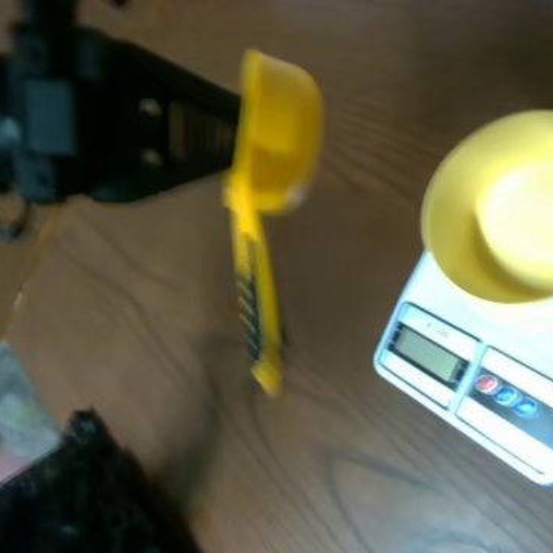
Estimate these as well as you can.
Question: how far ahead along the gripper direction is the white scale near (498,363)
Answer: about 8.1 inches

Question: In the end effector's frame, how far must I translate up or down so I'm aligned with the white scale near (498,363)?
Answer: down 4.7 inches

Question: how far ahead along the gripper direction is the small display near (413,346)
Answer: about 9.6 inches

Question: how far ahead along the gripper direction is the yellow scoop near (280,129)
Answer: about 4.7 inches

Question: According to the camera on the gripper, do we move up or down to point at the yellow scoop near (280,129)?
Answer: up

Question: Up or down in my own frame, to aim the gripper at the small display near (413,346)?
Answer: down

